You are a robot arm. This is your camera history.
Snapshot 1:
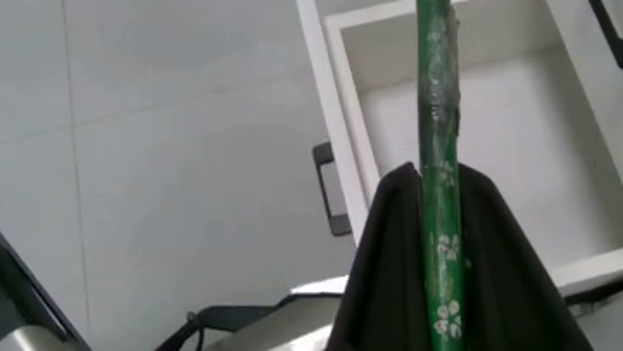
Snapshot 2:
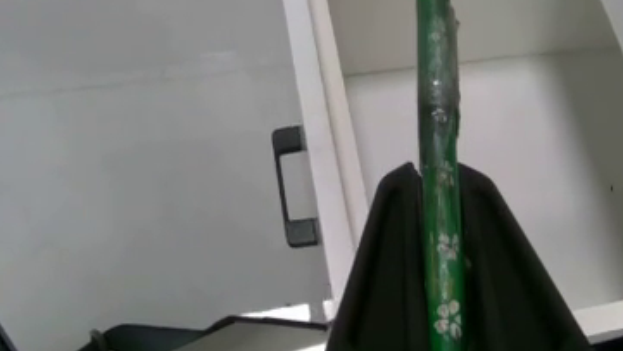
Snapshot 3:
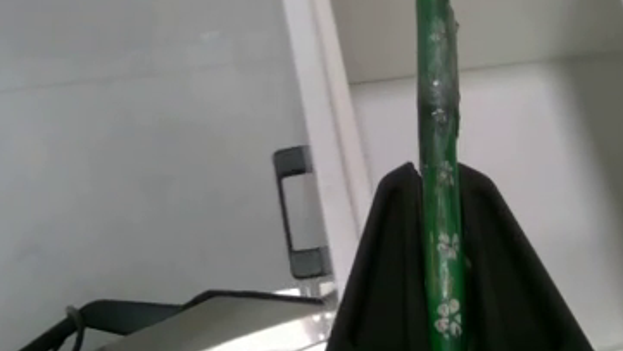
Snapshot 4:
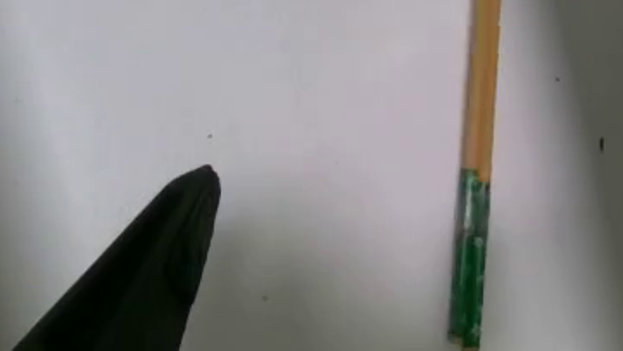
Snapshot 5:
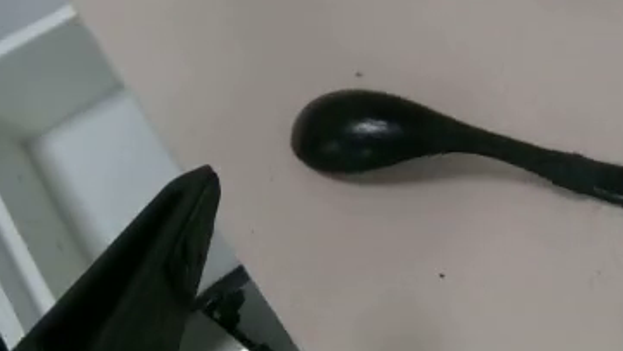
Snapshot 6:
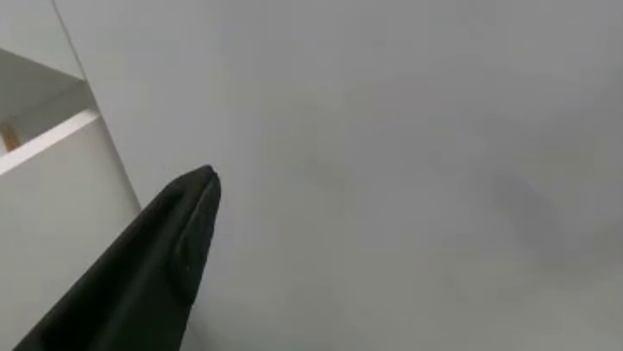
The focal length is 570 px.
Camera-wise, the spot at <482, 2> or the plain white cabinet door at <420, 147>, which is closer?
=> the spot at <482, 2>
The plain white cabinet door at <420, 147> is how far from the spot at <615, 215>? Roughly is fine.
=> 0.09 m
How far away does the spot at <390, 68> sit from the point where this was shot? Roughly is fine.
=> 0.24 m
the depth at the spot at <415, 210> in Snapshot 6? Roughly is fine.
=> 0.28 m
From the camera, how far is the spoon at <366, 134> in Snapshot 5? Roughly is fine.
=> 0.23 m
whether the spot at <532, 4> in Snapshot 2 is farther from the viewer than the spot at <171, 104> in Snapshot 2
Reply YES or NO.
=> NO
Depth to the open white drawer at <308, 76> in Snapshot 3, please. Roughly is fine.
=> 0.32 m
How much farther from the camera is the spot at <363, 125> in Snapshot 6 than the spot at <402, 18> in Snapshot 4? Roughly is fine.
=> 0.05 m
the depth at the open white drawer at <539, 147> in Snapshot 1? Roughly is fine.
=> 0.62 m
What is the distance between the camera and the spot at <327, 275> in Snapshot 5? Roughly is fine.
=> 0.23 m
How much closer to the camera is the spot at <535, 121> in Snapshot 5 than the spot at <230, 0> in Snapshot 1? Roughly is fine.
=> 0.96 m
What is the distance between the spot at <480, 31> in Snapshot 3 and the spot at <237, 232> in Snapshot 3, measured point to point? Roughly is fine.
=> 0.49 m
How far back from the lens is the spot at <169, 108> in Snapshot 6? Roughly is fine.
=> 0.36 m
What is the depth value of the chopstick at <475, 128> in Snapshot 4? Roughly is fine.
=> 0.22 m
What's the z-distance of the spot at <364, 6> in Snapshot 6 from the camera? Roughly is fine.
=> 0.23 m
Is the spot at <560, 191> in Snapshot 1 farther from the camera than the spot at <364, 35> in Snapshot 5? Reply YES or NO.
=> YES
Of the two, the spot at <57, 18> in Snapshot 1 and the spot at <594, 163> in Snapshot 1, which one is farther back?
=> the spot at <57, 18> in Snapshot 1
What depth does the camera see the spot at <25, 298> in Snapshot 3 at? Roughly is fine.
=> 0.88 m
